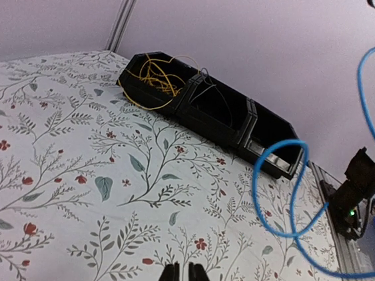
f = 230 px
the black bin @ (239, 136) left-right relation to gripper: Right.
